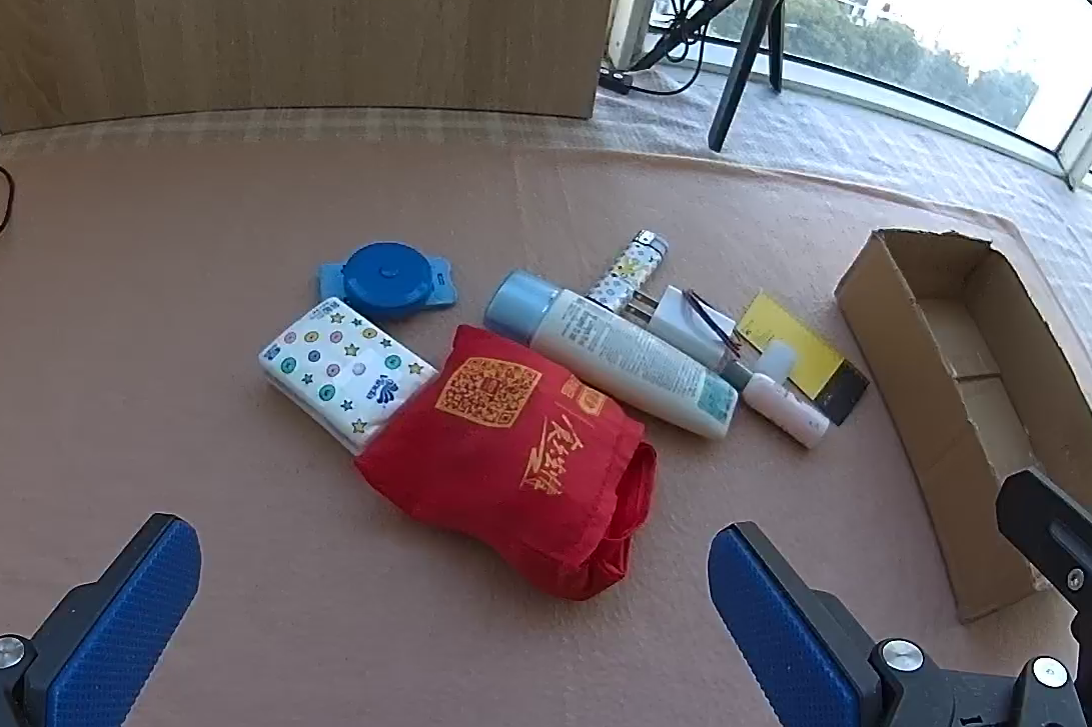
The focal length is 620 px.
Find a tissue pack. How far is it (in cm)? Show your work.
Location: (343, 370)
Opposite edges: (302, 409), (379, 329)
Apparent size = √((379 − 302)² + (409 − 329)²) = 111 px
Real size ≈ 5.5 cm
Distance from the camera = focal length × real size ÷ apparent size = 620 × 5.5 ÷ 111 = 30.7 cm
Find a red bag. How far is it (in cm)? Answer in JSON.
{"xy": [513, 448], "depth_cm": 24.7}
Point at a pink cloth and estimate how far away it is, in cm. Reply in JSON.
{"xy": [353, 708], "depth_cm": 22.0}
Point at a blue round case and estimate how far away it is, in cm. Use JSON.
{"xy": [388, 280], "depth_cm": 33.5}
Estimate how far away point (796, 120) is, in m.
0.543
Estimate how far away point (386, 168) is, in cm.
42.7
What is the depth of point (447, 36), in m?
0.437
